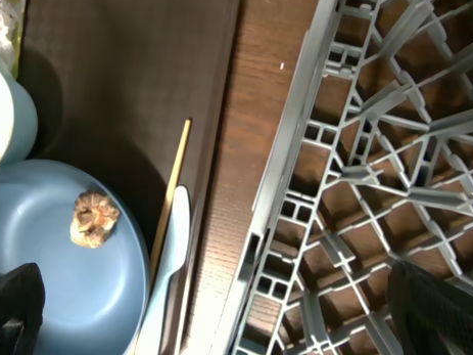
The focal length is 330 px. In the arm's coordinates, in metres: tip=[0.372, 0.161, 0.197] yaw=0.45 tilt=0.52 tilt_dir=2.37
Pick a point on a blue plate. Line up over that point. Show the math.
Blue plate: at (13, 216)
Where the gripper would land: (253, 238)
Gap right in the image ≈ -0.246 m
Gap up in the image ≈ 0.000 m
Image right, in the arm's axes = (cos(yaw), sin(yaw)) = (cos(0.45), sin(0.45)) = (0.900, 0.435)
Image up, in the arm's axes = (-sin(yaw), cos(yaw)) = (-0.435, 0.900)
Move = gap right × image right + gap up × image up = -0.246 × (0.900, 0.435) + 0.000 × (-0.435, 0.900) = (-0.221, -0.107) m
Goal = tip + move = (0.372, 0.161) + (-0.221, -0.107) = (0.151, 0.054) m
Distance to move = √((-0.221)² + (-0.107)²) = 0.246 m
Lined up already (within 0.02 m)? 0.246 ≥ 0.02, so no
